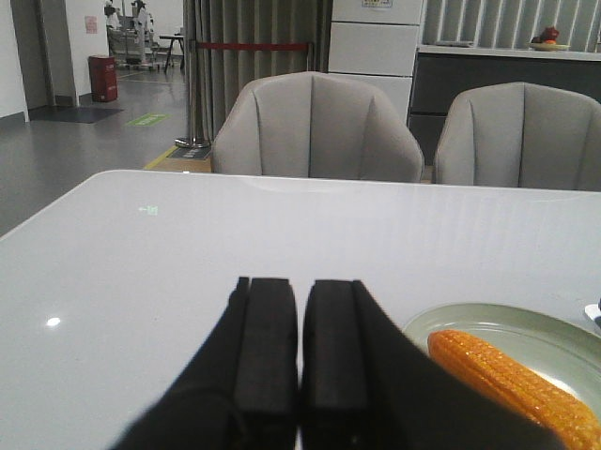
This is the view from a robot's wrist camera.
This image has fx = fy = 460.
(1) Give me the depth of the corn at (516,384).
Solution: ~32.0 cm.
(2) Is the camera more than 83 cm away from the plate at (526,332)?
Solution: Nope.
(3) Where along the depth axis is the point at (274,322), counting from the camera?
Solution: ~9.5 cm.
(4) Which object, the point at (207,244) or the point at (346,382), has more distance to the camera?
Solution: The point at (207,244).
